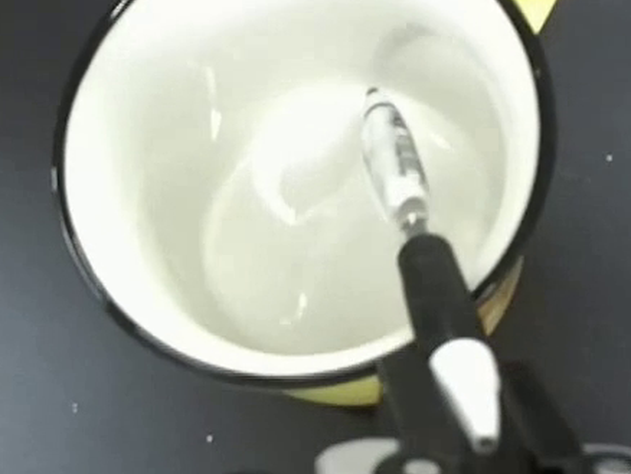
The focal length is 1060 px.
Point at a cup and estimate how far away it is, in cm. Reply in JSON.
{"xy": [321, 3], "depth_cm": 21.4}
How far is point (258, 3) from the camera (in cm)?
21.6
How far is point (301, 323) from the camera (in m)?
0.220
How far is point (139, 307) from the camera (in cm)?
19.9
